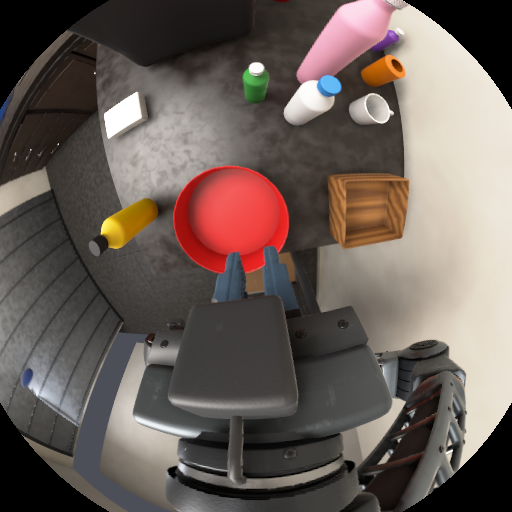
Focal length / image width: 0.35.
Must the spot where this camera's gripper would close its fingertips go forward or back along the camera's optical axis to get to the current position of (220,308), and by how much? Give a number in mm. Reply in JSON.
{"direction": "back", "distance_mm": 104}

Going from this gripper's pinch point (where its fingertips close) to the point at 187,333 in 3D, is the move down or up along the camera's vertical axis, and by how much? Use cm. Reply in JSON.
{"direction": "down", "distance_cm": 1.7}

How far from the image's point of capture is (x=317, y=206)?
0.46 meters

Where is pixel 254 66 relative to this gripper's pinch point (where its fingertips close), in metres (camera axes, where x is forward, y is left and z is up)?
(0.012, 0.001, 0.314)

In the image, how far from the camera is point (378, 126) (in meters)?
0.33

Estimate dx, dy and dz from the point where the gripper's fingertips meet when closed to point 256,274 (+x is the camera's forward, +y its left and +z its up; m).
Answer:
(1.408, -0.006, -0.158)

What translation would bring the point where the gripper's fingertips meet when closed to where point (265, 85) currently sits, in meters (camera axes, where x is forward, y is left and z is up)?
(0.065, -0.019, 0.324)

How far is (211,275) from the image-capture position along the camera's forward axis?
1740mm

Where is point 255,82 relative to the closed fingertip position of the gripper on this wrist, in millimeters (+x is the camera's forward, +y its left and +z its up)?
(49, -1, 312)

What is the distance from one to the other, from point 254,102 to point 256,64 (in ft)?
0.49

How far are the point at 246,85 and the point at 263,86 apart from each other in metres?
0.03

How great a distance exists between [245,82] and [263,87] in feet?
0.12

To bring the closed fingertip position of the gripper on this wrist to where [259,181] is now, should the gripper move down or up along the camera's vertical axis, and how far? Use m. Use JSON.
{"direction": "up", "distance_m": 0.195}

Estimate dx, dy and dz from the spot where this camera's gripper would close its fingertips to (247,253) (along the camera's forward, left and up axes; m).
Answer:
(0.376, 0.024, 0.013)

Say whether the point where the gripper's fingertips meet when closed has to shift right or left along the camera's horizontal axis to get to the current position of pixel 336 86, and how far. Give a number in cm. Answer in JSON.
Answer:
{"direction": "right", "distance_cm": 11.3}

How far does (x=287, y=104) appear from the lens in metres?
0.29

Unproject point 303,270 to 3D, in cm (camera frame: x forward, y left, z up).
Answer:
(107.3, -29.4, -9.0)

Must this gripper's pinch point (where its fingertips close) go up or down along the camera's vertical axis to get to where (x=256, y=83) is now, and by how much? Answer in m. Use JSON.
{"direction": "up", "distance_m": 0.312}

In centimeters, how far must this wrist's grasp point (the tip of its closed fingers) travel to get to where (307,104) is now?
27.0

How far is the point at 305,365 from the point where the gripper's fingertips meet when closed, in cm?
11.3
